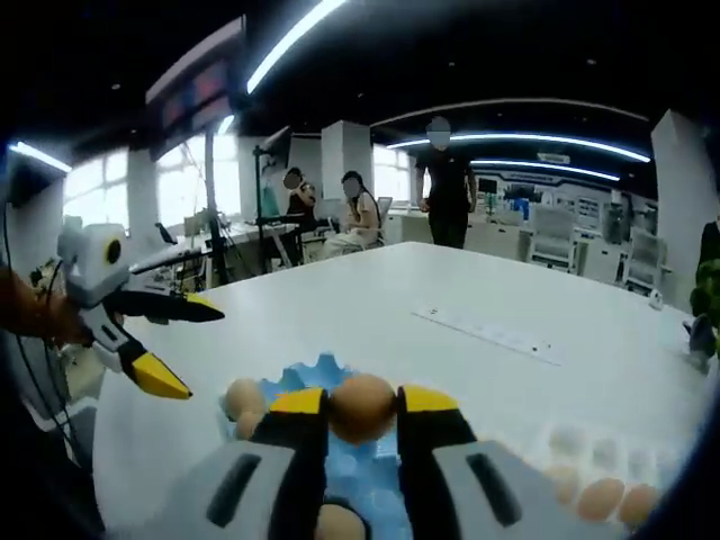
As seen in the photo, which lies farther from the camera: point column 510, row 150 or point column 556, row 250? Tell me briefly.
Looks like point column 510, row 150.
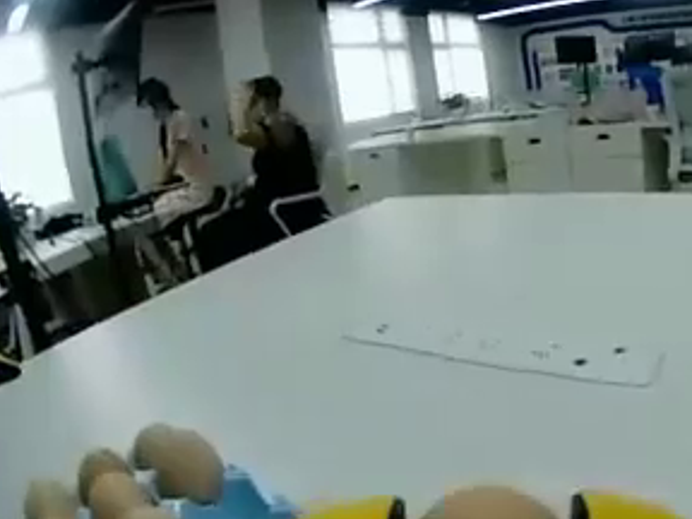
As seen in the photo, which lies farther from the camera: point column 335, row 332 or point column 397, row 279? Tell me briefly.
Looks like point column 397, row 279.
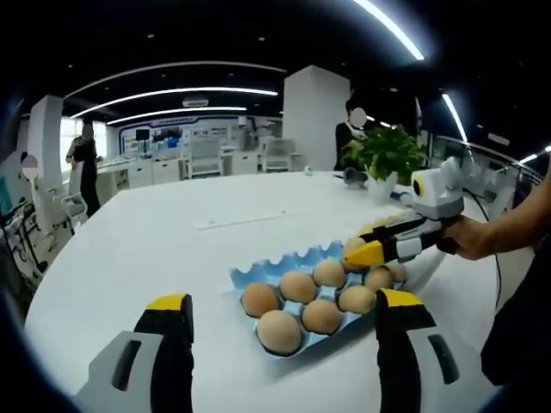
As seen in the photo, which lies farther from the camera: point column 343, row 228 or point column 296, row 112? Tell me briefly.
Looks like point column 296, row 112.
